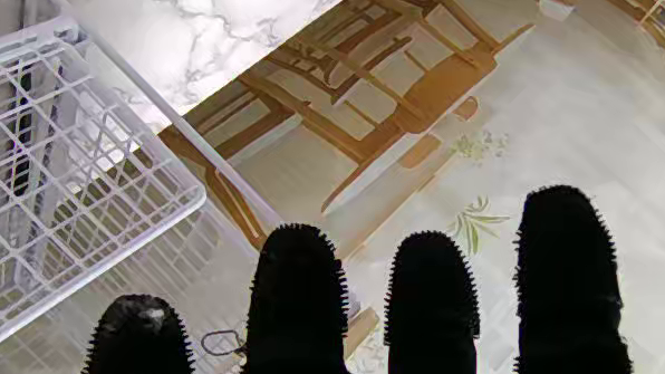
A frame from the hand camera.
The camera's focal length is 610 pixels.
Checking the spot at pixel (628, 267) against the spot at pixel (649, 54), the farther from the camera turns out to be the spot at pixel (649, 54).
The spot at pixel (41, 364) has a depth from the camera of 65.4 cm.
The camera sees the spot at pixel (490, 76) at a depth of 82.7 cm.
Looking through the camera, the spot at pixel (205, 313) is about 67.2 cm away.
